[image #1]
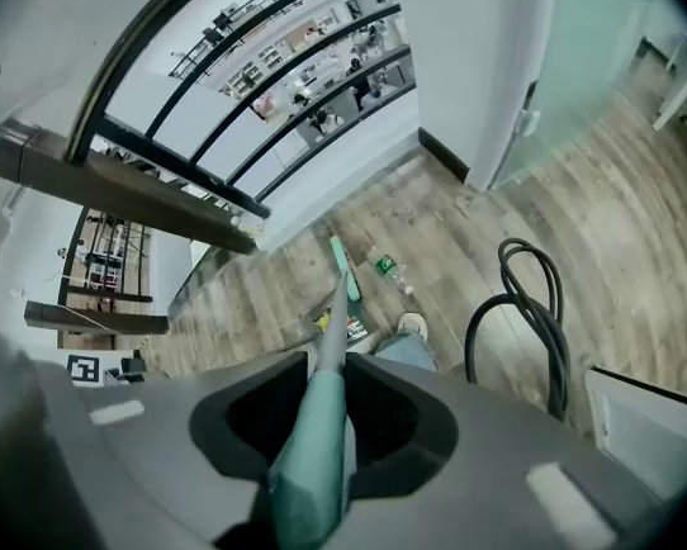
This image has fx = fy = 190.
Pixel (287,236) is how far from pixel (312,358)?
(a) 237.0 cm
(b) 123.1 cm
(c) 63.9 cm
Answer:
c
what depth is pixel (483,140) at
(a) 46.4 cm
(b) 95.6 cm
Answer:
a
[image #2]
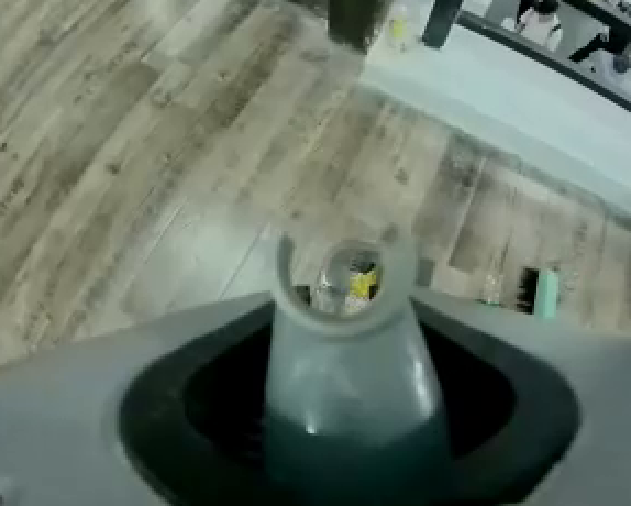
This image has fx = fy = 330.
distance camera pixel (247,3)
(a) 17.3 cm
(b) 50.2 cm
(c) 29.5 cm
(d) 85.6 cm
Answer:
d
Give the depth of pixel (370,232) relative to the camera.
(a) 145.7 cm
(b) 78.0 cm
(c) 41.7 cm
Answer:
b
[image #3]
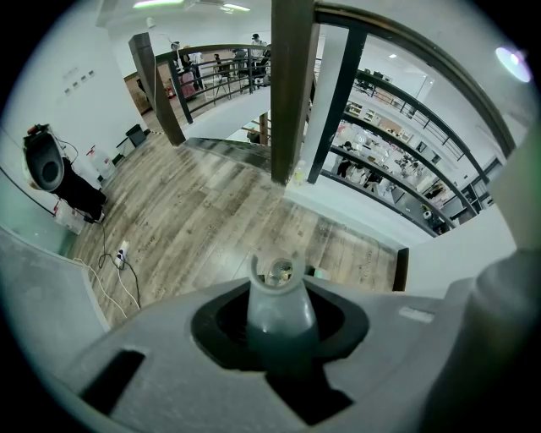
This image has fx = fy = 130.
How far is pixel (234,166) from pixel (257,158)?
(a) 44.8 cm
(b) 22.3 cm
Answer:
b
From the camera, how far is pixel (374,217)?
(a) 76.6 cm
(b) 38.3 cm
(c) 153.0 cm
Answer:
a
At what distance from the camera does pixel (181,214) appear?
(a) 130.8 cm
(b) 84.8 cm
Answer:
b
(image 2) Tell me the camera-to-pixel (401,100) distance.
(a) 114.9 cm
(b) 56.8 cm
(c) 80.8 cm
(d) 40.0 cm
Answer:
c
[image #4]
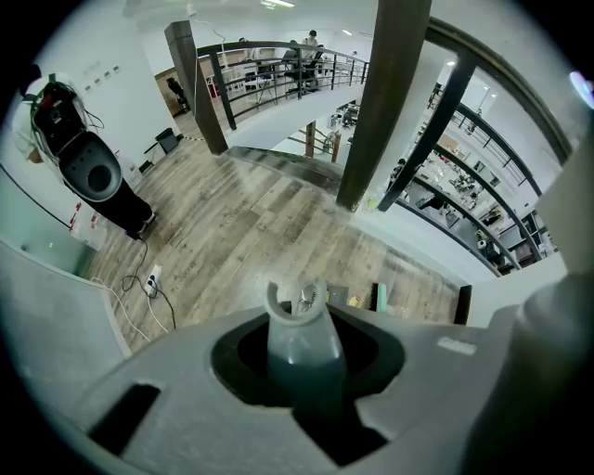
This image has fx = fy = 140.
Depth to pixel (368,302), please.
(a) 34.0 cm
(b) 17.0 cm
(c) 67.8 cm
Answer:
c
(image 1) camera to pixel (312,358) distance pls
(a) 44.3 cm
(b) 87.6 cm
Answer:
b
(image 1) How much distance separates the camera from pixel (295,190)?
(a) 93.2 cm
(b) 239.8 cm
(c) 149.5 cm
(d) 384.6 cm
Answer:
a
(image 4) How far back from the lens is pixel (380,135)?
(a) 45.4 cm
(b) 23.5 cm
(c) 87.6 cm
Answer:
a
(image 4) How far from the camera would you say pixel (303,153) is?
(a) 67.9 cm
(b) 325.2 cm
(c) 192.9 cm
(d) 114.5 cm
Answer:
b
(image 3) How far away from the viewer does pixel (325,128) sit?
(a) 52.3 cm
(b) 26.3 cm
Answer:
a
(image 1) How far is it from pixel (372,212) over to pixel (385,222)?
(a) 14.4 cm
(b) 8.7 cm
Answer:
b
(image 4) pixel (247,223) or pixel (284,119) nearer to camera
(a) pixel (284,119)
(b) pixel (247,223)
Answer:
b
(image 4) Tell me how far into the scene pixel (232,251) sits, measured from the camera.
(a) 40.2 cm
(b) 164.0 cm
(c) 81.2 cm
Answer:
c
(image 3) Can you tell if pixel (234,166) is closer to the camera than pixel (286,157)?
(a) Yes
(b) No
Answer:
b
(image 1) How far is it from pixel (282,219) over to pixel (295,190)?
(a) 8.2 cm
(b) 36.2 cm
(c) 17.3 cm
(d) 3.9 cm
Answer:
c
